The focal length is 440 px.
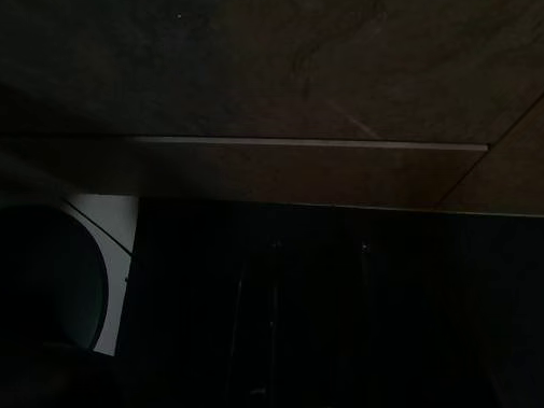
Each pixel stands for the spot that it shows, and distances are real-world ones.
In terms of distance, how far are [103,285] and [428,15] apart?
2.094ft

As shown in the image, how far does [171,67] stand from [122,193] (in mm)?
421

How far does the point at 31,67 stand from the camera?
278 millimetres

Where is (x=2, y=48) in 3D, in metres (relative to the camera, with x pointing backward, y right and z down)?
(-0.260, -0.160, -0.092)

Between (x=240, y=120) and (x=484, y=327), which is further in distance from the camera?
(x=484, y=327)

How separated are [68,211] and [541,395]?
2.411 ft

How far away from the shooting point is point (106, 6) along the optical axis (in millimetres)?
212

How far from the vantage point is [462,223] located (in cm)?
57.3

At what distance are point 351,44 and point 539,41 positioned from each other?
0.300 ft

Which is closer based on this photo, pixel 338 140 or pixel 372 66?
pixel 372 66

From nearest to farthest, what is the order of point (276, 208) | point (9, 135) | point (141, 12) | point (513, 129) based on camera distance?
point (141, 12), point (513, 129), point (9, 135), point (276, 208)

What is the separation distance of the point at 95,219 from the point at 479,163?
0.589 m

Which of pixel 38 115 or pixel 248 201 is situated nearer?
pixel 38 115

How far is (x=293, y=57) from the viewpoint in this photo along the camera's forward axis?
243mm

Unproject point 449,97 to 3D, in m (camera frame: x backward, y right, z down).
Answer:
(-0.269, 0.113, -0.068)

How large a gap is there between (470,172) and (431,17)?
25.0 cm

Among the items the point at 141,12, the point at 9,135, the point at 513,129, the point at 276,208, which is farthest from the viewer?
the point at 276,208

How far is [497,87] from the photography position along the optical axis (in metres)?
0.253

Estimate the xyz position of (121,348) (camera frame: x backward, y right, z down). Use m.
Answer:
(-0.678, -0.231, 0.222)

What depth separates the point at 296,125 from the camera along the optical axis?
33.2cm

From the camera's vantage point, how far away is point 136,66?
10.41 inches

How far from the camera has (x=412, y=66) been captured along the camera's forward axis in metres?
0.240

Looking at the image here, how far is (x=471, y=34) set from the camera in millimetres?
208
